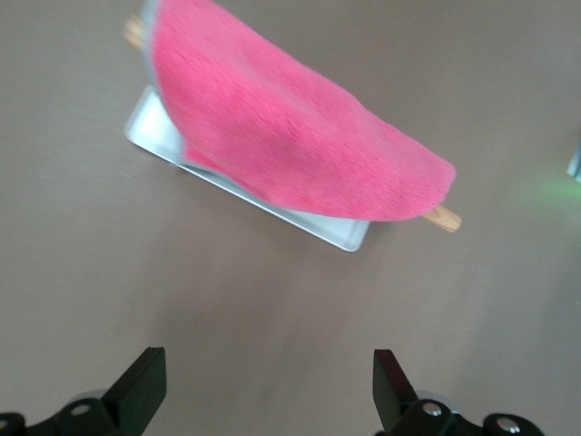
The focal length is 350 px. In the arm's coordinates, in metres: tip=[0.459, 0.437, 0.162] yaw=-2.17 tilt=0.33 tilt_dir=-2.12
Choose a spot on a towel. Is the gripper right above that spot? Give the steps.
Towel: at (259, 118)
Where the gripper would land: (223, 280)
Error right in the picture: about 0.008 m
Error up in the picture: about 0.117 m
Picture right, in the arm's axes = (cos(yaw), sin(yaw)) = (cos(-2.17), sin(-2.17)) = (-0.564, -0.826)
Picture up, in the arm's axes = (-sin(yaw), cos(yaw)) = (0.826, -0.564)
Move = error right * picture right + error up * picture up = 0.008 * (-0.564, -0.826) + 0.117 * (0.826, -0.564) = (0.092, -0.073) m
Goal = tip + move = (0.459, 0.437) + (0.092, -0.073) = (0.551, 0.364) m
Length of the move = sqrt(0.092^2 + (-0.073)^2) = 0.117 m
Lined up (within 0.02 m)? 0.117 >= 0.02, so no
